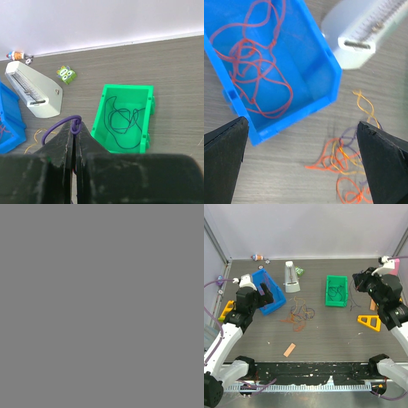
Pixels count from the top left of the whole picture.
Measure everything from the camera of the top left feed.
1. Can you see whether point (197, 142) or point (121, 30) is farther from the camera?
point (121, 30)
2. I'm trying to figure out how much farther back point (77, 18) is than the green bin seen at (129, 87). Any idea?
14.4 cm
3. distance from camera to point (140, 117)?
49.1 cm
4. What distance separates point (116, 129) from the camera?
49.4 cm
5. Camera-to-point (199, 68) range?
51.7 cm
